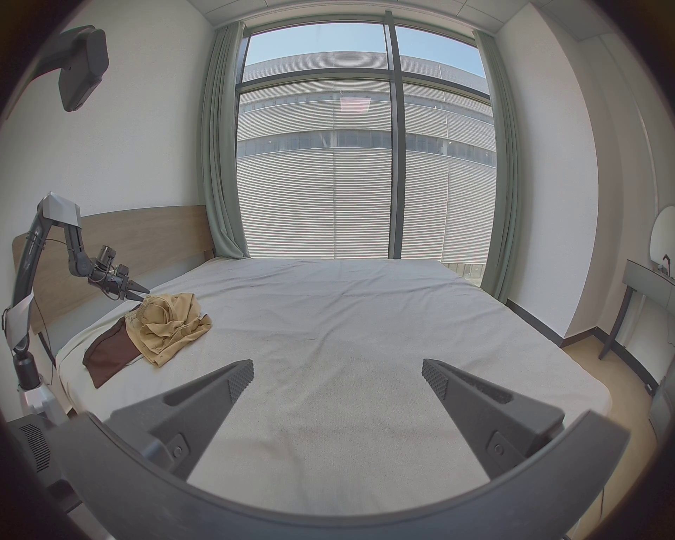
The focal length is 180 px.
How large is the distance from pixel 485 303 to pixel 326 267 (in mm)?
947

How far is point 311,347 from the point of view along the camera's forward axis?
0.49 meters

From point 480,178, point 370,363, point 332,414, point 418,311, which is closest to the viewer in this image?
point 332,414

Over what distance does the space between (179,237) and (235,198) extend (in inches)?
20.89

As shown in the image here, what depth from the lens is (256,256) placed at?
5.161 ft

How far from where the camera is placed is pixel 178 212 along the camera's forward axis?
1.05 metres

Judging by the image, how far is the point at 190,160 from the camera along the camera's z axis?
1136 millimetres

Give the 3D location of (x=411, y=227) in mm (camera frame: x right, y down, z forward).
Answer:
(608, -345, 1399)

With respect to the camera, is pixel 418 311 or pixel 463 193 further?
pixel 463 193

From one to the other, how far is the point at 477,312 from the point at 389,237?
3.317 feet

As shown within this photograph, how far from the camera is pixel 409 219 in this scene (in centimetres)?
138.1

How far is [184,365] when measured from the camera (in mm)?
377

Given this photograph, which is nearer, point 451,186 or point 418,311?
point 418,311

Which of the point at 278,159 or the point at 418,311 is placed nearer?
the point at 418,311

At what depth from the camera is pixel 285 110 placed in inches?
48.15

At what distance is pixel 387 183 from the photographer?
1.41m

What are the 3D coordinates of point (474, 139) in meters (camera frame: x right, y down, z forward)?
(1.211, -1.147, 1.133)

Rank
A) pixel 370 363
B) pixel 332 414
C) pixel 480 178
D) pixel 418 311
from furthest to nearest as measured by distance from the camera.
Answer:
pixel 480 178
pixel 418 311
pixel 370 363
pixel 332 414

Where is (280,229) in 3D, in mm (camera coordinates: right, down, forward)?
(-485, -350, 1515)

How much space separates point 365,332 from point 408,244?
3.597 feet

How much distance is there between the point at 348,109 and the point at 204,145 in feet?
4.08

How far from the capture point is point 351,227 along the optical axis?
152.2 centimetres

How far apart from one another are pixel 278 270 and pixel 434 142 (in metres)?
1.57
